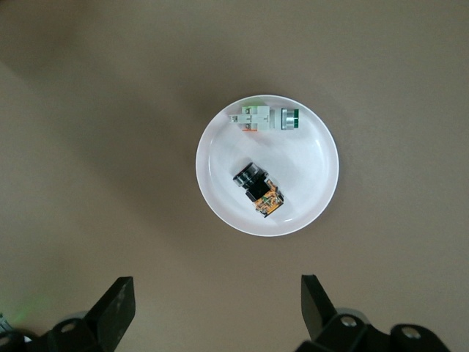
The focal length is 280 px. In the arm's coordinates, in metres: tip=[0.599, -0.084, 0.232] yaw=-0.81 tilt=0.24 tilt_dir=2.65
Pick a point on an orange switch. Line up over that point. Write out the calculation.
Orange switch: at (259, 191)
Going straight down, the gripper lands at: (263, 193)
Offset right in the image ≈ -0.005 m
Offset up in the image ≈ 0.003 m
Image right, in the arm's axes = (cos(yaw), sin(yaw)) = (cos(-0.81), sin(-0.81)) = (0.689, -0.724)
Image up, in the arm's axes = (-sin(yaw), cos(yaw)) = (0.724, 0.689)
Move = offset right × image right + offset up × image up = -0.005 × (0.689, -0.724) + 0.003 × (0.724, 0.689) = (-0.001, 0.006) m
Goal = tip + move = (0.599, -0.084) + (-0.001, 0.006) = (0.598, -0.078) m
Distance to move = √((-0.001)² + 0.006²) = 0.006 m
Lined up before the move (within 0.02 m)? 0.006 < 0.02, so yes
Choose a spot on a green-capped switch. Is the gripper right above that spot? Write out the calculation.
Green-capped switch: at (264, 117)
Going straight down, the gripper lands at: (263, 193)
Offset right in the image ≈ 0.002 m
Offset up in the image ≈ 0.095 m
Image right, in the arm's axes = (cos(yaw), sin(yaw)) = (cos(-0.81), sin(-0.81)) = (0.689, -0.724)
Image up, in the arm's axes = (-sin(yaw), cos(yaw)) = (0.724, 0.689)
Move = offset right × image right + offset up × image up = 0.002 × (0.689, -0.724) + 0.095 × (0.724, 0.689) = (0.070, 0.064) m
Goal = tip + move = (0.599, -0.084) + (0.070, 0.064) = (0.669, -0.020) m
Distance to move = √(0.070² + 0.064²) = 0.095 m
Lined up (within 0.02 m)? 0.095 ≥ 0.02, so no
